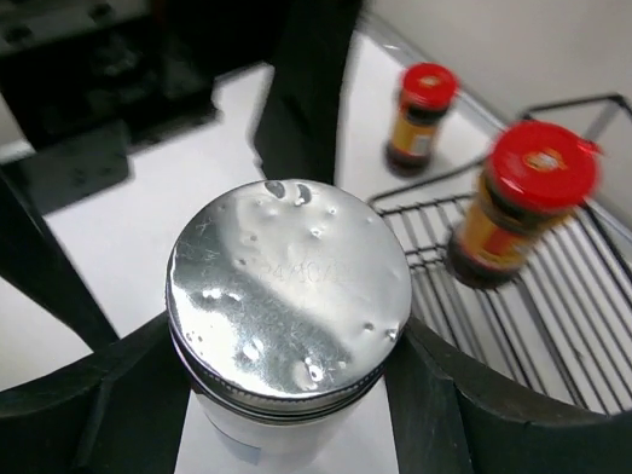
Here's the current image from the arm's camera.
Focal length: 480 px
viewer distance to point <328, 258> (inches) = 4.3
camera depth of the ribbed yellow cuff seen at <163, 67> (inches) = Not in view.
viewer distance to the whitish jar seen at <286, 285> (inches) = 4.2
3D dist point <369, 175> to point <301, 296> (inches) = 21.1
